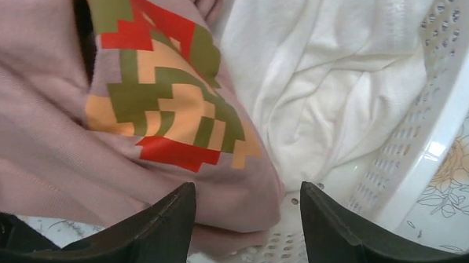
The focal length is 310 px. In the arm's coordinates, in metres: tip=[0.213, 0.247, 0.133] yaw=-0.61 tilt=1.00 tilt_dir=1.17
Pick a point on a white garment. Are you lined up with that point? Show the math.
White garment: pixel (328, 76)
Where the gripper would land if it went straight down: (255, 189)
Gap right in the picture ≈ 0.035 m
Gap up in the picture ≈ 0.081 m
Picture right, in the arm's axes = (cos(yaw), sin(yaw)) = (cos(-0.61), sin(-0.61)) = (0.820, -0.573)
Picture up, in the arm's axes = (-sin(yaw), cos(yaw)) = (0.573, 0.820)
Move = gap right × picture right + gap up × picture up = 0.035 × (0.820, -0.573) + 0.081 × (0.573, 0.820) = (0.075, 0.046) m
New position = tip + move = (0.213, 0.247) + (0.075, 0.046) = (0.288, 0.293) m
Distance to move = √(0.075² + 0.046²) = 0.088 m
Lined up (within 0.02 m)? 0.088 ≥ 0.02, so no
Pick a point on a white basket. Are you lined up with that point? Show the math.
White basket: pixel (438, 115)
Where the gripper would land if it went straight down: (255, 189)
Gap right in the picture ≈ 0.091 m
Gap up in the picture ≈ 0.037 m
Picture right, in the arm's axes = (cos(yaw), sin(yaw)) = (cos(-0.61), sin(-0.61)) = (0.820, -0.573)
Picture up, in the arm's axes = (-sin(yaw), cos(yaw)) = (0.573, 0.820)
Move = gap right × picture right + gap up × picture up = 0.091 × (0.820, -0.573) + 0.037 × (0.573, 0.820) = (0.096, -0.022) m
New position = tip + move = (0.213, 0.247) + (0.096, -0.022) = (0.309, 0.225) m
Distance to move = √(0.096² + (-0.022)²) = 0.098 m
Lined up (within 0.02 m)? 0.098 ≥ 0.02, so no
